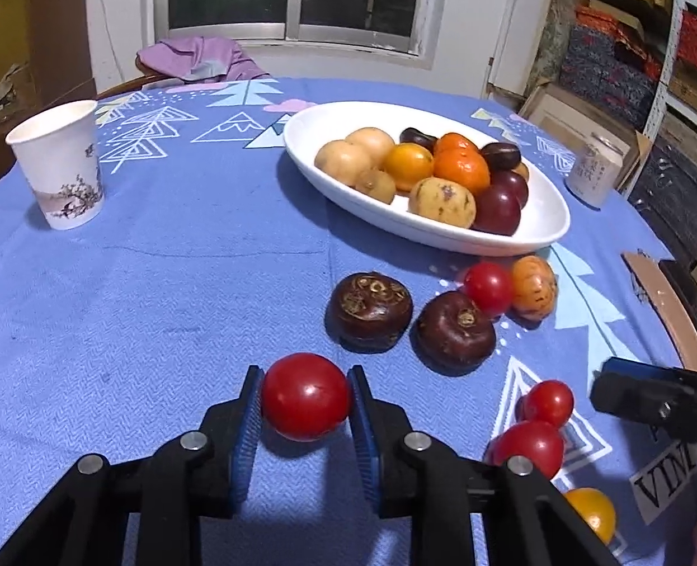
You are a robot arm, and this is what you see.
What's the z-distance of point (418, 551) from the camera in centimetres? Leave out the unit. 4.9
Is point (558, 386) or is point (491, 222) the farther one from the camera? point (491, 222)
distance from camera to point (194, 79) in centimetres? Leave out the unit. 83.5
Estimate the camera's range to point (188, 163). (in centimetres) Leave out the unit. 27.2
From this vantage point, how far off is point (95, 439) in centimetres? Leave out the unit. 10.5
